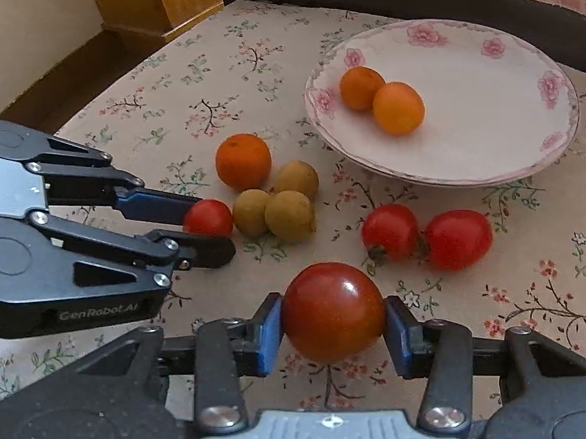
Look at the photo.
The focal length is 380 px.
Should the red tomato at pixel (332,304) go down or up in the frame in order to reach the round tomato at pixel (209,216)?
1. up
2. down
1
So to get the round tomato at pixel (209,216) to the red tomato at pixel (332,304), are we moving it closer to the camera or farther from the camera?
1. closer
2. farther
1
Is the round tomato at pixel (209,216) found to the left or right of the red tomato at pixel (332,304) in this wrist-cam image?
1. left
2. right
1
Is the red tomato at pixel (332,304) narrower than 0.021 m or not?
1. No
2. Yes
1
